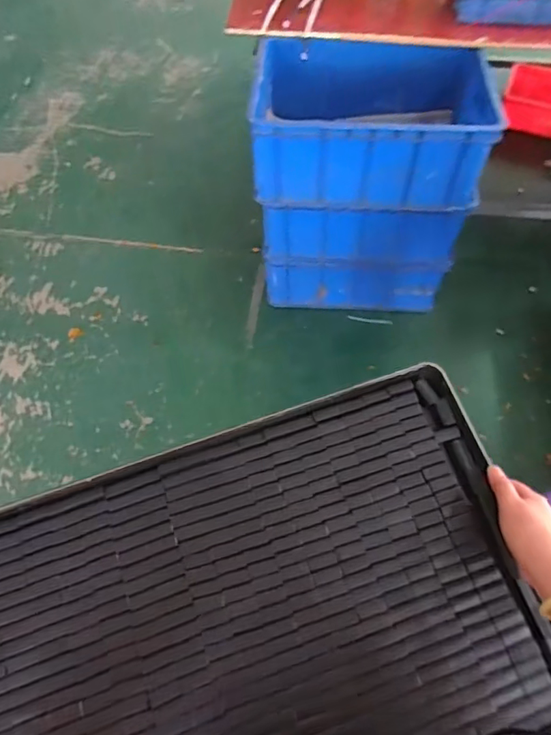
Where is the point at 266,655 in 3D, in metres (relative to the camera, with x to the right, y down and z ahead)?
(-0.009, 0.290, 0.517)

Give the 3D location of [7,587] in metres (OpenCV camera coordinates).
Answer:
(-0.280, 0.229, 0.534)

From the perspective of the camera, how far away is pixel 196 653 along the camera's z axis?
0.52m

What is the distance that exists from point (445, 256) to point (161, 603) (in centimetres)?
130.3

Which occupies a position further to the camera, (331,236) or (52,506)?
(331,236)

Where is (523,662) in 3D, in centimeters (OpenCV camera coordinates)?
(25.4, 30.2, 52.6)

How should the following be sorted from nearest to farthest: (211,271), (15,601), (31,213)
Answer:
1. (15,601)
2. (211,271)
3. (31,213)

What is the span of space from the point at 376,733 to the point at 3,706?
36.1 cm

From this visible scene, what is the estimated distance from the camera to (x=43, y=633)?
0.52m

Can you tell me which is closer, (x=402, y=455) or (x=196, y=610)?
(x=196, y=610)

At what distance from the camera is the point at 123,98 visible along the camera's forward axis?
8.251 feet

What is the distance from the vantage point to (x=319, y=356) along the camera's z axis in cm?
165.3

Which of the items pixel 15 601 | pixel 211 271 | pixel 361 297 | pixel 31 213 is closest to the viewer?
pixel 15 601

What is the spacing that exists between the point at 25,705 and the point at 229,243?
1623 millimetres

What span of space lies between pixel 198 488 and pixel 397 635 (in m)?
0.26

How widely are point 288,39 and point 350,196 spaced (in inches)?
17.52

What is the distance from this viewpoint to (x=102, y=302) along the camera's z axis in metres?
1.81

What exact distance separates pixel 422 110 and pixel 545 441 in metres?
1.04

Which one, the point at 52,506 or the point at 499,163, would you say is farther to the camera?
the point at 499,163

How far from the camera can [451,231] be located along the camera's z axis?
1.43 meters

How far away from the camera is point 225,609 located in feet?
1.75

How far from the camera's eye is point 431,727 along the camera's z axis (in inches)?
19.80

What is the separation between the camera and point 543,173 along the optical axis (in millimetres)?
2108
